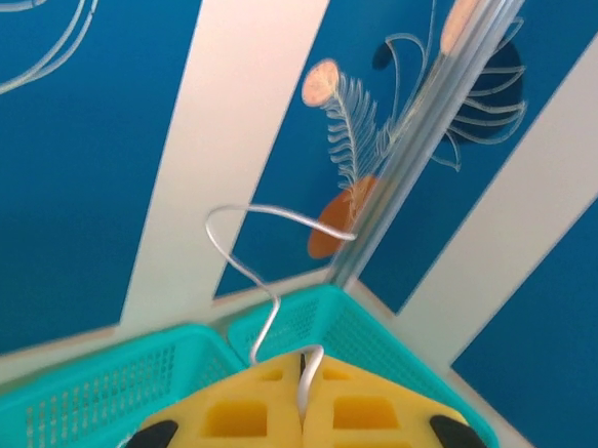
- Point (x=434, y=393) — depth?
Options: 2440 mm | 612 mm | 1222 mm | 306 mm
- 612 mm
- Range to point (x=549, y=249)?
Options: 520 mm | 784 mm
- 520 mm
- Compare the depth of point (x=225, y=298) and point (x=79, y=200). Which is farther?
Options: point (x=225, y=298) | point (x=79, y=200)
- point (x=225, y=298)
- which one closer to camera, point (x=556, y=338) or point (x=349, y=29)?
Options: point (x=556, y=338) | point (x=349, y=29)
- point (x=349, y=29)
